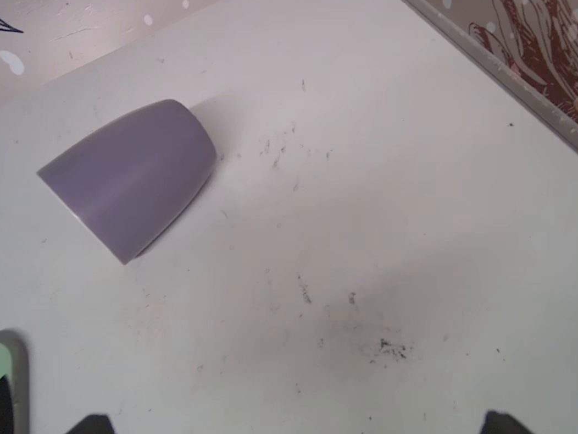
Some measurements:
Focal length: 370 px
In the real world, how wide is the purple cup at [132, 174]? Roughly 10.8 centimetres.
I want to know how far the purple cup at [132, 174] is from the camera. The camera is 25.4 centimetres from the purple cup at [132, 174].
